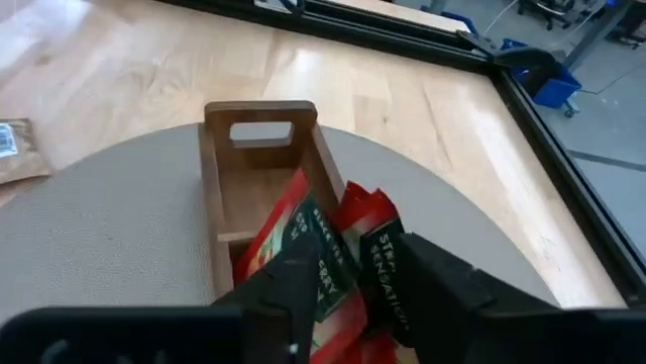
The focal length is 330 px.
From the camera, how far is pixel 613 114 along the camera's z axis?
2.394m

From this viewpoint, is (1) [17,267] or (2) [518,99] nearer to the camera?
(1) [17,267]

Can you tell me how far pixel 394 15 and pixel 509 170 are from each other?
1.017ft

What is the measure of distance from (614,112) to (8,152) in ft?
10.789

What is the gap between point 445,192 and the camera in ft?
0.915

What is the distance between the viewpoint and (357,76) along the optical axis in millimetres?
372

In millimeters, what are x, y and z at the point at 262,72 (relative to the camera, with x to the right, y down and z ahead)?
(-63, -114, 334)

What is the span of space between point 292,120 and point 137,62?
193mm

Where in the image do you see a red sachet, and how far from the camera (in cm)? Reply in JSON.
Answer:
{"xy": [375, 254], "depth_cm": 11.1}

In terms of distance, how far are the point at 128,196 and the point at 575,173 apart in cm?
38.5

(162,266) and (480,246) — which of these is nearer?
(162,266)

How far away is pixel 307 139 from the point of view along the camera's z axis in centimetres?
22.2

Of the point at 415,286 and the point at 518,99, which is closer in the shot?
the point at 415,286

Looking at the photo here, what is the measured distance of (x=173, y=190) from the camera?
220mm

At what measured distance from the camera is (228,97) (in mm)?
296

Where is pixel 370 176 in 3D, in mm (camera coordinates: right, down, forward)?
(38, -6, 269)

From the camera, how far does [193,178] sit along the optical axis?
23.1 cm

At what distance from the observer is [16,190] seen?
195 mm
